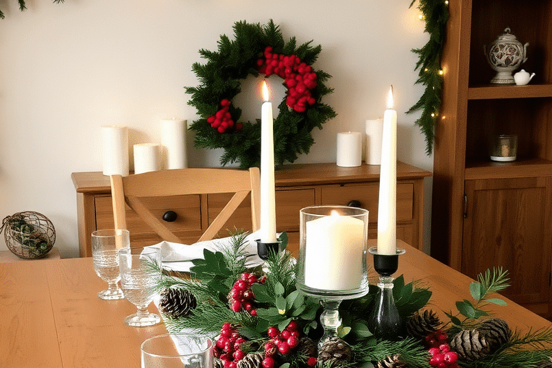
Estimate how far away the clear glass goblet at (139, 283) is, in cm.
146.2
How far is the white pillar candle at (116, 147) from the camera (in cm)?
334.6
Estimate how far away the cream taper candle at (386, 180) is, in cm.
109.6
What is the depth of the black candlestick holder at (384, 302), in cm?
113.5
